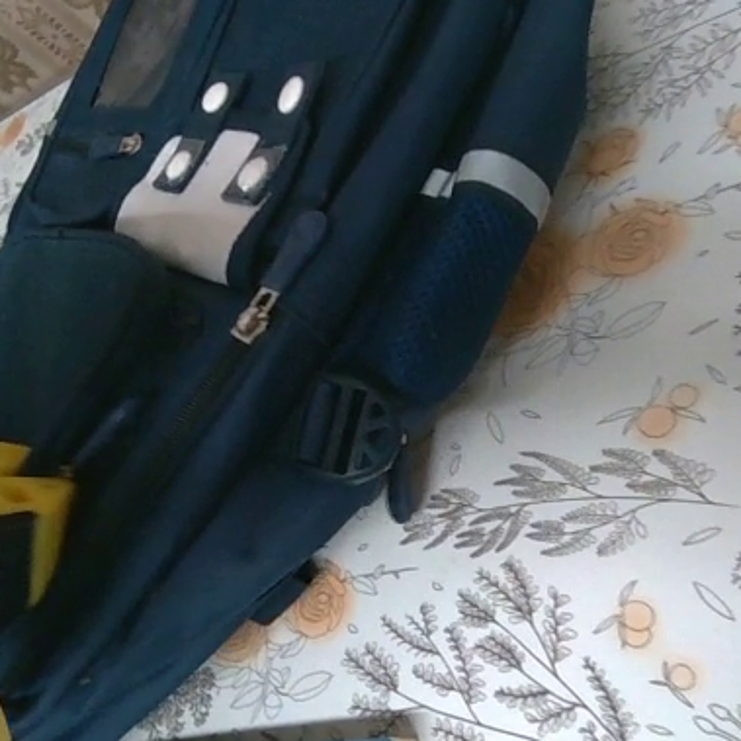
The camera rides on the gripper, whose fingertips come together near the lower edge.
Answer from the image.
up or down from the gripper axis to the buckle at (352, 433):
down
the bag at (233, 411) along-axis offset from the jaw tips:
6.1 inches
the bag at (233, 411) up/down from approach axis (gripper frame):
1.0 inches down
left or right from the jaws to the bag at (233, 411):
left
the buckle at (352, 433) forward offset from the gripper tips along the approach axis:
5.8 inches
